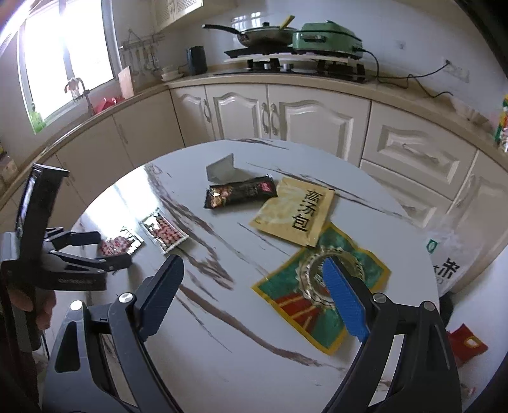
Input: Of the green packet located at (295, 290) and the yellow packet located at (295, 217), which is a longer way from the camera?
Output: Comparing how far the green packet located at (295, 290) and the yellow packet located at (295, 217) are from the camera, the farther is the yellow packet.
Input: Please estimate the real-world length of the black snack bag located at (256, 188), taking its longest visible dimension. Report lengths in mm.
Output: The physical length of the black snack bag located at (256, 188) comes to roughly 99 millimeters.
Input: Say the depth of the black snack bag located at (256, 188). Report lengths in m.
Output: From the lens, the black snack bag located at (256, 188) is about 0.268 meters away.
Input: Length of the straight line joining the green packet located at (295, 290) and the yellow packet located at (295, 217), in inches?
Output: The segment joining the green packet located at (295, 290) and the yellow packet located at (295, 217) has a length of 3.5 inches.
